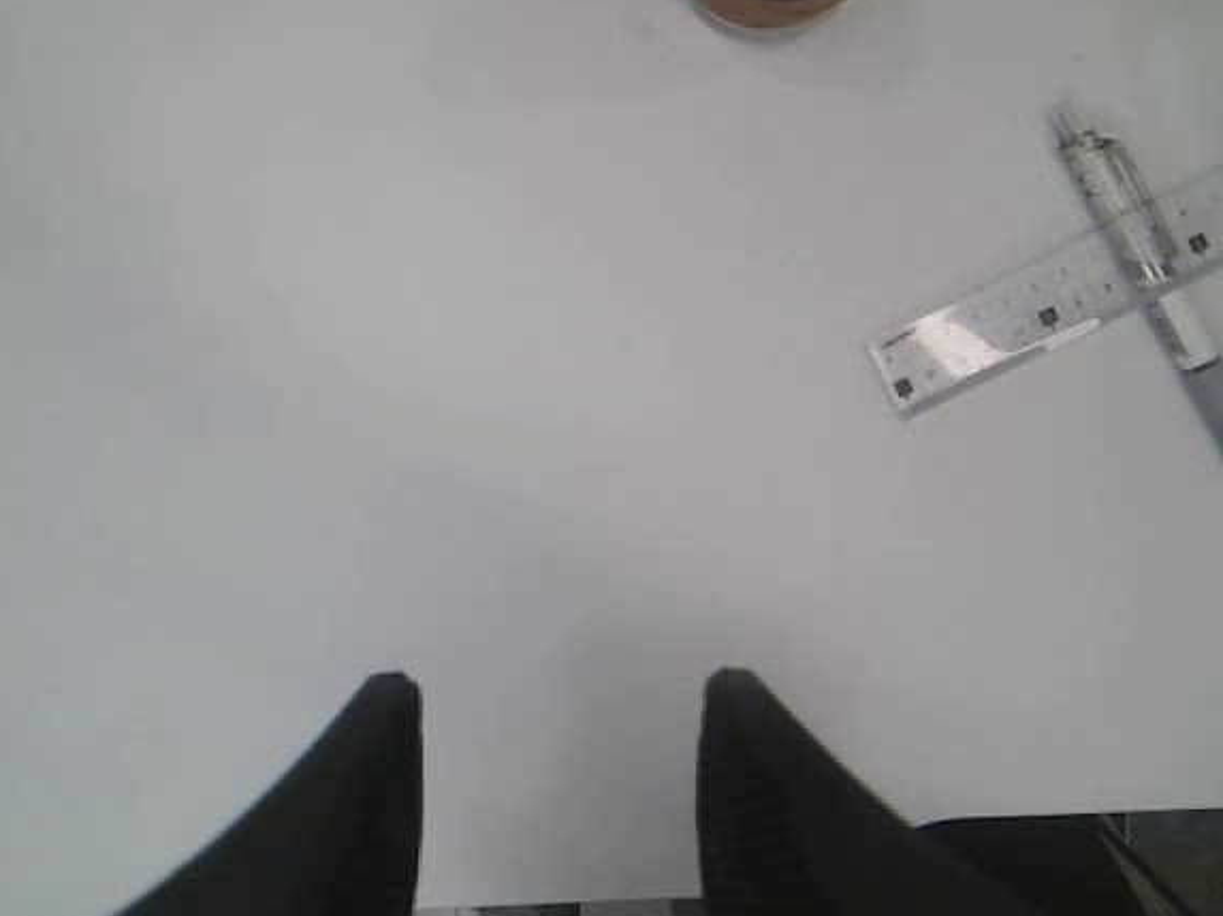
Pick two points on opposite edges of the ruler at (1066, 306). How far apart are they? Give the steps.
Real span ≈ 2.9 cm
Endpoints: (1043, 257), (1081, 336)
Span in the image = √((1081 − 1043)² + (336 − 257)²) = 88 px
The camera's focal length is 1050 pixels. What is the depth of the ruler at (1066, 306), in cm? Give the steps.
Distance from the camera = focal length × real span ÷ span in the image = 1050 × 2.9 ÷ 88 = 34.6 cm
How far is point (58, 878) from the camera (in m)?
0.36
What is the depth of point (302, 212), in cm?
33.7
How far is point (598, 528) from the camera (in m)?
0.35
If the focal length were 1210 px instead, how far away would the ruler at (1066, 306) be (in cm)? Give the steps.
Distance from the camera = focal length × real span ÷ span in the image = 1210 × 2.9 ÷ 88 = 39.9 cm
